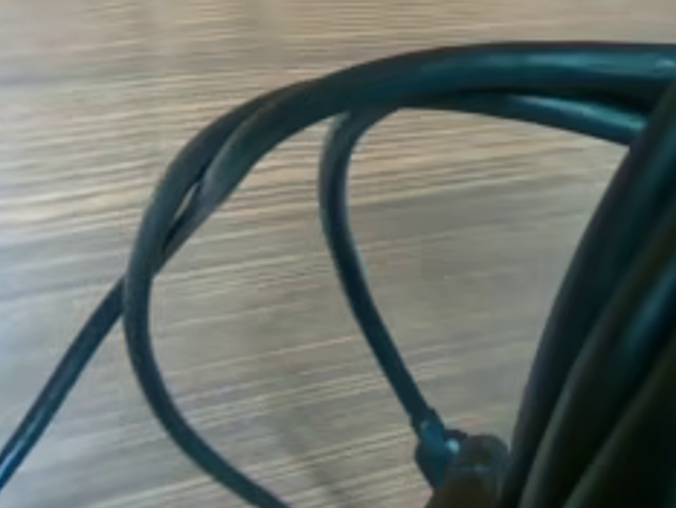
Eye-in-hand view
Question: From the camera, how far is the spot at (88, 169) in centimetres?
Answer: 32.5 centimetres

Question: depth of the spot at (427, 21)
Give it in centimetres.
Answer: 34.9 centimetres

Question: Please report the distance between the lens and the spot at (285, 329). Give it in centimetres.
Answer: 33.1 centimetres

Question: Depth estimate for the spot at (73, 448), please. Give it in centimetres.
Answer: 31.8 centimetres

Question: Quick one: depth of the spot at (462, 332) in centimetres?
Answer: 34.1 centimetres

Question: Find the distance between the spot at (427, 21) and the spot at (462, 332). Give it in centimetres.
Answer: 11.6 centimetres

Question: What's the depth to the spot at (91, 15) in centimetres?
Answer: 33.0 centimetres

